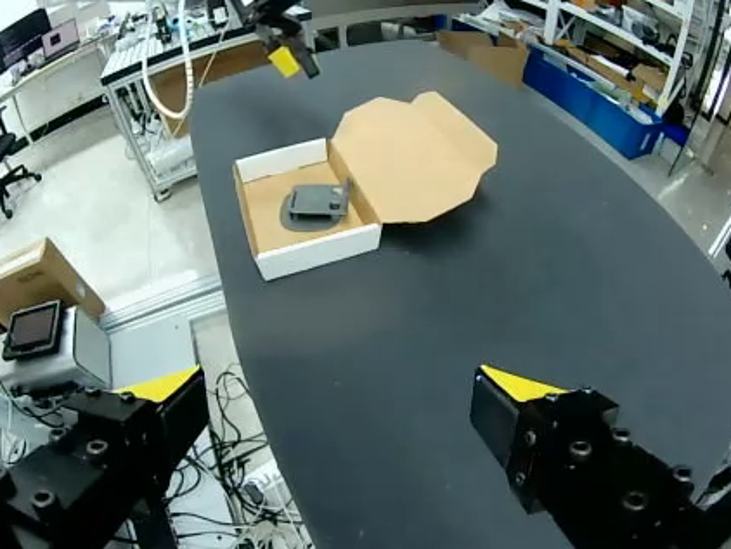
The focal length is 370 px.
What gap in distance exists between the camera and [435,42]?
222.7 cm

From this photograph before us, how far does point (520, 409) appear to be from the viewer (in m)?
0.08

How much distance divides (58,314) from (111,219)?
950 mm

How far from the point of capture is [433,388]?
33.4cm

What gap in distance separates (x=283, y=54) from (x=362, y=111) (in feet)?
0.52

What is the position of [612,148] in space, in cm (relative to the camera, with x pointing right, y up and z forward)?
(165.4, 79.4, 190.7)

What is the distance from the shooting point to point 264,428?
311mm

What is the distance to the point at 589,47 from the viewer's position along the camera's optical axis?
7.310 ft

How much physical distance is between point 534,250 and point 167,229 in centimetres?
157.1

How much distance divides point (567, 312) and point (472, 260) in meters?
0.13

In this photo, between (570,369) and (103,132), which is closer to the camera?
(570,369)

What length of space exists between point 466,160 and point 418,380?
27.3cm

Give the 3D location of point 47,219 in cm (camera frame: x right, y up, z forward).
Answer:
(-197.2, 30.6, 161.2)

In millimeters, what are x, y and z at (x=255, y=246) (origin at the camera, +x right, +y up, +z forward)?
(-132, 33, 425)

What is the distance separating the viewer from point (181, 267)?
54.05 inches

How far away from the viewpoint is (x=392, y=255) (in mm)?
431

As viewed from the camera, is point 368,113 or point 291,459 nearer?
point 291,459

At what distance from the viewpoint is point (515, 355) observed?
0.35m

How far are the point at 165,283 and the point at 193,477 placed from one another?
2.576 ft

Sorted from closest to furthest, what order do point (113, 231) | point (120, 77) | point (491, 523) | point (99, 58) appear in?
point (491, 523), point (120, 77), point (113, 231), point (99, 58)

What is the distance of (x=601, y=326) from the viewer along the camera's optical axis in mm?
363

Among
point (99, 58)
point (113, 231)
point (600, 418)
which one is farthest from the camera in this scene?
point (99, 58)

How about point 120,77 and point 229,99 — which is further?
point 120,77
